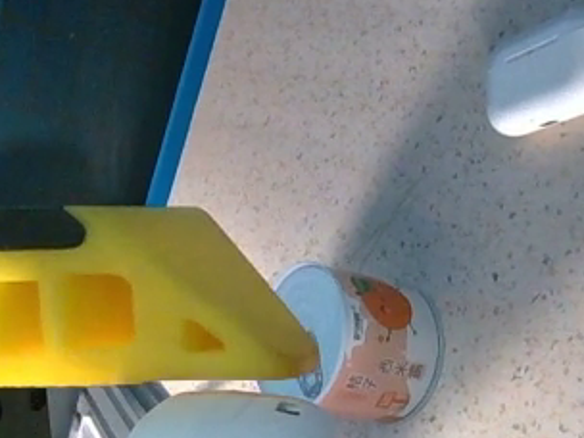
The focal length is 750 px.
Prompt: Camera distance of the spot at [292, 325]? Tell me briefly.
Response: Maybe 110 millimetres.

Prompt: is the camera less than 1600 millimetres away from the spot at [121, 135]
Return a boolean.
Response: True

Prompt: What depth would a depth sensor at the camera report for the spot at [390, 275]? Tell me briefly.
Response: Approximately 413 millimetres.

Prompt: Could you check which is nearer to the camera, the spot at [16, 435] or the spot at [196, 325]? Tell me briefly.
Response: The spot at [196, 325] is closer.

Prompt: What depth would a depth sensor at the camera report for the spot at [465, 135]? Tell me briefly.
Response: 391 millimetres from the camera.

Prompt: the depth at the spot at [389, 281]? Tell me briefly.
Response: Looks like 413 millimetres.

